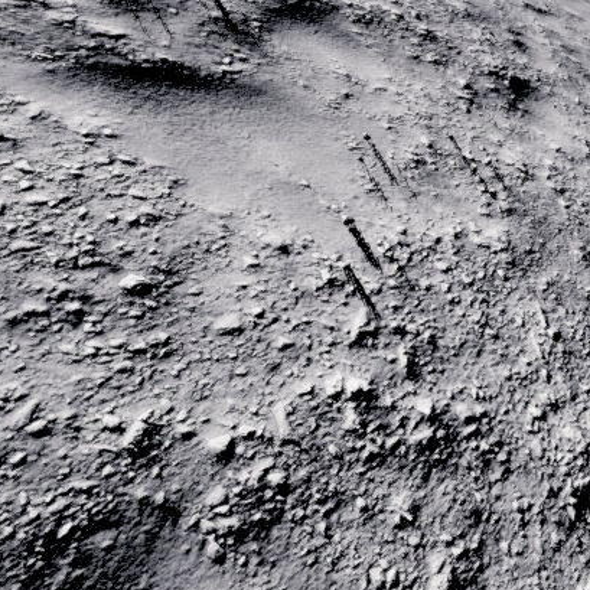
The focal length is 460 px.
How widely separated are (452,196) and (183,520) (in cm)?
233

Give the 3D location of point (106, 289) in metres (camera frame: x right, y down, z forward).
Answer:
(-0.65, -0.01, 1.74)

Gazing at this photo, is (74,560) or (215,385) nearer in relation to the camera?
(74,560)

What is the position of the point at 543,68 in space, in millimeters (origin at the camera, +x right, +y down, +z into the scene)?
(2787, -2504, 5188)

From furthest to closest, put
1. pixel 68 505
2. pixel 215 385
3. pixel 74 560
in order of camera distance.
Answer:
1. pixel 215 385
2. pixel 68 505
3. pixel 74 560

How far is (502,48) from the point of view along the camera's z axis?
5103 mm

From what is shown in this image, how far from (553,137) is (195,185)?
3336 mm

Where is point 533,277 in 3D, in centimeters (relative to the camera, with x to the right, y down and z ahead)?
(137, -10, 252)

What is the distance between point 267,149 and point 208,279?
38.8 inches

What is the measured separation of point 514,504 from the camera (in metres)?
1.58

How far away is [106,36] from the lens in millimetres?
2777

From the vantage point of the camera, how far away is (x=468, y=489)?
5.17 ft

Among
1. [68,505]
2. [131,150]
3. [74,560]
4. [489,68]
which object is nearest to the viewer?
[74,560]

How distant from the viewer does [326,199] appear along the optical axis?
2.42 m

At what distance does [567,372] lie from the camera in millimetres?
2083

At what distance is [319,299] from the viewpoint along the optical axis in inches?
77.2

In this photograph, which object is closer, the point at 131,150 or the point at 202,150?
the point at 131,150

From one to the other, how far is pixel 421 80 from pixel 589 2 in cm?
1017

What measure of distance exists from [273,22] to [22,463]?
3.31 m

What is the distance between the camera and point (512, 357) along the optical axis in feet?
6.73

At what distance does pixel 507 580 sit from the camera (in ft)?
4.59

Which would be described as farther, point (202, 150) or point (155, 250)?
point (202, 150)

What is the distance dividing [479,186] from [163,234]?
207 cm
